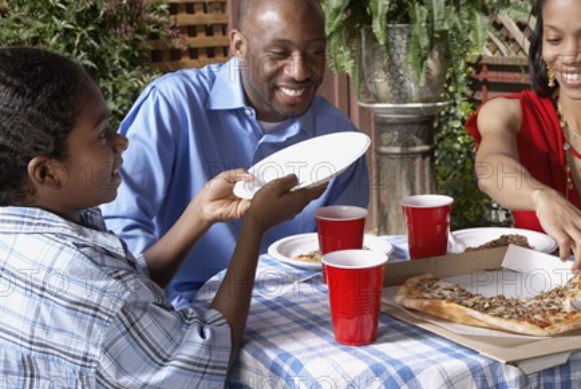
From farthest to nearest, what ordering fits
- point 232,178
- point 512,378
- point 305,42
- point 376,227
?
point 376,227 → point 305,42 → point 232,178 → point 512,378

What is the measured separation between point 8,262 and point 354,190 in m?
1.33

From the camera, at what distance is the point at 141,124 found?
2264 mm

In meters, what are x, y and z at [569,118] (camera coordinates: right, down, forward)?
(0.79, -0.22, 2.32)

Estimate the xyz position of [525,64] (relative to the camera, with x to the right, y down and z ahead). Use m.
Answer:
(1.49, -0.82, 5.20)

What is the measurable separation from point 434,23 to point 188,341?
288cm

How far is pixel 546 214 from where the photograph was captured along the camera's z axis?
161 centimetres

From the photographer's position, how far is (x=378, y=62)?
416cm

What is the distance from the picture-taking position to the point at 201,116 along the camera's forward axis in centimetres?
234

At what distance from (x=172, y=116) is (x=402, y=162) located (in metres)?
2.31

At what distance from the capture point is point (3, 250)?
145 cm

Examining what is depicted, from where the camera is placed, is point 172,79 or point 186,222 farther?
point 172,79

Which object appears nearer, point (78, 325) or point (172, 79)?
point (78, 325)

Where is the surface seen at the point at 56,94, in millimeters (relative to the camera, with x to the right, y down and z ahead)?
(-409, -176, 1480)

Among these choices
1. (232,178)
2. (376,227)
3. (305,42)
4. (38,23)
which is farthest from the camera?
(376,227)

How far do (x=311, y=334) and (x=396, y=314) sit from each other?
167 mm

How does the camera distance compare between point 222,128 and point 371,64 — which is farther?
point 371,64

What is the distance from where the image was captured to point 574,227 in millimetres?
1545

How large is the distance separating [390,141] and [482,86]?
1.55 meters

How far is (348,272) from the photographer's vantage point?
133 centimetres

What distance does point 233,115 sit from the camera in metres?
2.38

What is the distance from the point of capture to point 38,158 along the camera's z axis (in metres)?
1.46

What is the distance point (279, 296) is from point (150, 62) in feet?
9.88
